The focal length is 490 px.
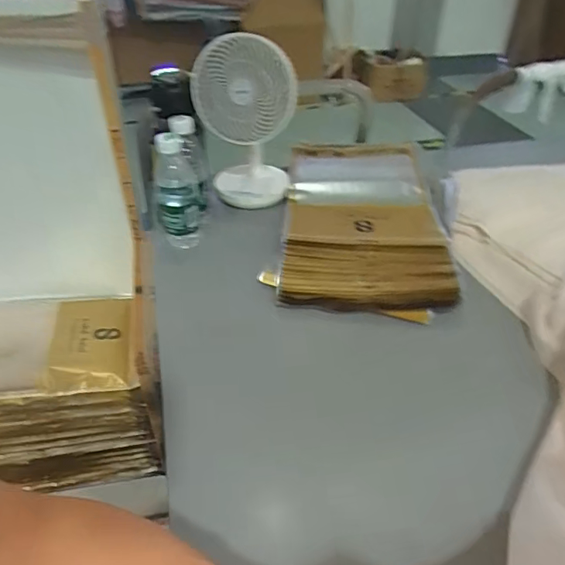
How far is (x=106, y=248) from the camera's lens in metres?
0.809

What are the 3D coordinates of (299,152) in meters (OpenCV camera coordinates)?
(0.034, -0.266, 0.994)

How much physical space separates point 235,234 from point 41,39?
370 mm

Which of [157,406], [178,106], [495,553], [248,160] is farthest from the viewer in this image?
[248,160]

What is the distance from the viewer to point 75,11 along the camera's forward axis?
1.866 feet

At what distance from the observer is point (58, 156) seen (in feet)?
2.390

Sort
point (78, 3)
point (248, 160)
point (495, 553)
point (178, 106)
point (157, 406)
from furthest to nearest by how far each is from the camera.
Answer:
1. point (248, 160)
2. point (178, 106)
3. point (157, 406)
4. point (78, 3)
5. point (495, 553)

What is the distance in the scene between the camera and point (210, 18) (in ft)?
8.220

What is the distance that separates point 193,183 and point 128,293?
26.9 centimetres

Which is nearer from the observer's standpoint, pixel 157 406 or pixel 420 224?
pixel 157 406

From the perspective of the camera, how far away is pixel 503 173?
92.9 centimetres

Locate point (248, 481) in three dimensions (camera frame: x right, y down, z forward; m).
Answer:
(-0.040, 0.235, 0.578)

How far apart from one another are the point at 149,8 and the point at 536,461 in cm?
253.6

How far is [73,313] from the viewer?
2.750 feet

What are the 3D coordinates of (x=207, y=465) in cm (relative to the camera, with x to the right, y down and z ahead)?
(-9.0, 21.7, 57.9)

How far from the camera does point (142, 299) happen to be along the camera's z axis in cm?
69.1

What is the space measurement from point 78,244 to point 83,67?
29.9 cm

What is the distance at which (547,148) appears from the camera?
1019 millimetres

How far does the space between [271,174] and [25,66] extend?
0.430 m

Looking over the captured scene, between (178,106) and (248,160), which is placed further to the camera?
(248,160)

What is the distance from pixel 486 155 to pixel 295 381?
2.336 feet

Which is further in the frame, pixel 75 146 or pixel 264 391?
pixel 75 146

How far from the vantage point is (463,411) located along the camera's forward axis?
596mm
